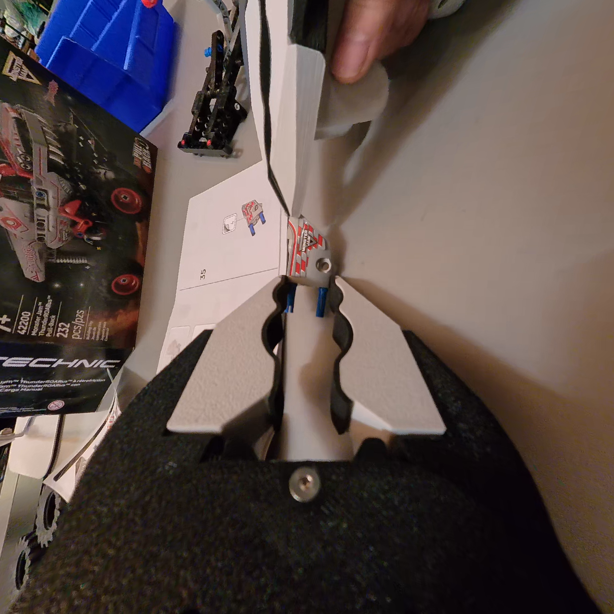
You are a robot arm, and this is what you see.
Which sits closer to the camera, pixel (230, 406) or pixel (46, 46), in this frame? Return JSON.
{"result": "pixel (230, 406)"}
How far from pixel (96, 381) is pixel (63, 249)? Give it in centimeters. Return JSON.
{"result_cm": 12.9}
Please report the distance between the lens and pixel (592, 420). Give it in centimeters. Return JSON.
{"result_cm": 8.9}
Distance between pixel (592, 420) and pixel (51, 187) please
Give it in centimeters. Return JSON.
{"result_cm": 38.5}
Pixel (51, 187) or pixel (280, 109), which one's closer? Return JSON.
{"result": "pixel (280, 109)"}
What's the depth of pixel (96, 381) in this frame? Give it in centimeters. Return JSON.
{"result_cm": 25.8}
